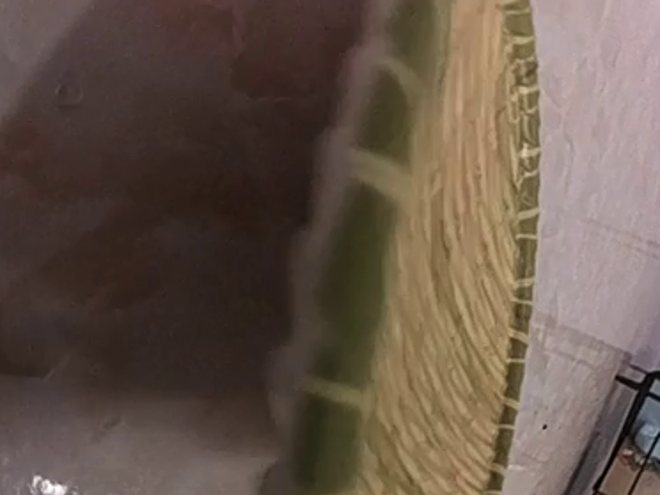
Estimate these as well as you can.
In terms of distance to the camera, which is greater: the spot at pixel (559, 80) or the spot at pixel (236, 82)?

I'd go with the spot at pixel (559, 80).

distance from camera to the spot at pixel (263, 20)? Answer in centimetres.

About 9.8 cm.

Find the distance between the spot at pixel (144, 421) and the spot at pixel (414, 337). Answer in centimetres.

My estimate is 5.9 cm.

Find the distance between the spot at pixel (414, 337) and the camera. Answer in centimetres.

Roughly 13.3 cm.

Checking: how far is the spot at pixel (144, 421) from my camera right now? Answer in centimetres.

It's roughly 10.5 cm from the lens.

